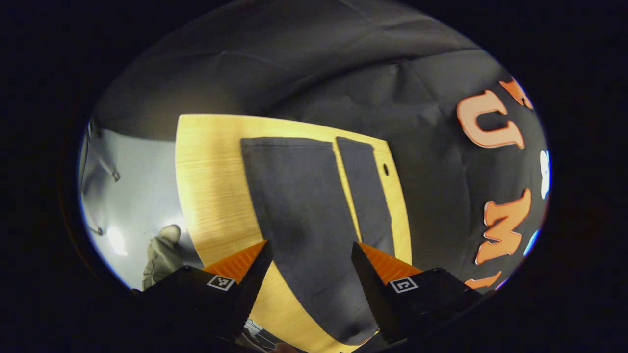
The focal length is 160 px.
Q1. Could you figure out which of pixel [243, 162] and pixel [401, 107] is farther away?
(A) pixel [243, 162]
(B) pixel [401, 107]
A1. B

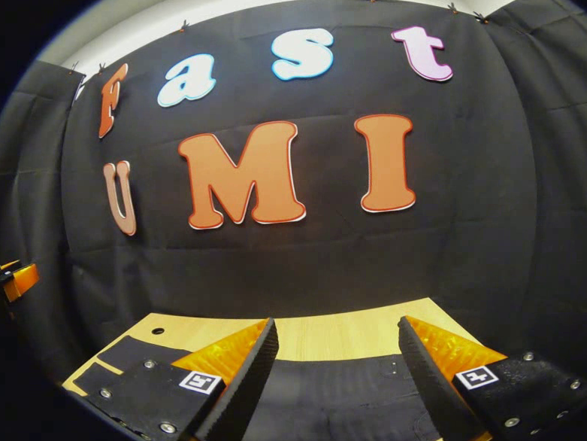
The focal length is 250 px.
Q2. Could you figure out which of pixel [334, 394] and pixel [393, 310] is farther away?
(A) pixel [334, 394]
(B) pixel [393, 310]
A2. B

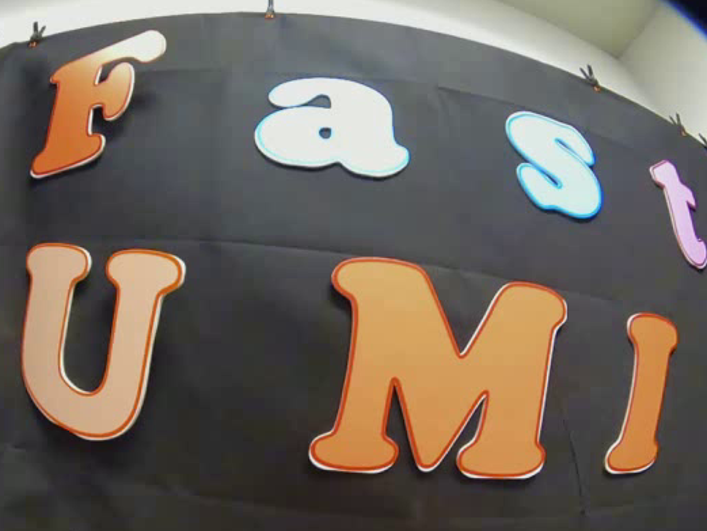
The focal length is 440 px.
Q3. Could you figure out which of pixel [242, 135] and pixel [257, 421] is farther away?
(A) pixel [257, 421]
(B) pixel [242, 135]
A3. B

